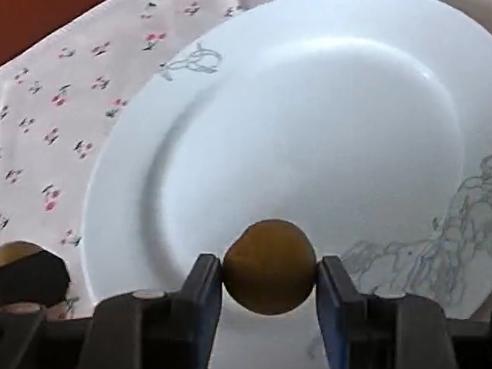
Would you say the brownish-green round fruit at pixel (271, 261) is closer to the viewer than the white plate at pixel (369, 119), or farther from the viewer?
Closer.

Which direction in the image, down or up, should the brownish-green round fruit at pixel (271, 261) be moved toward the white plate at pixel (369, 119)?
Up.

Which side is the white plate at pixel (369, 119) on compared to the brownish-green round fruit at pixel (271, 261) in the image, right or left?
Right.

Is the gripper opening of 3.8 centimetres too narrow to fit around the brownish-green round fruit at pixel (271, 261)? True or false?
False.

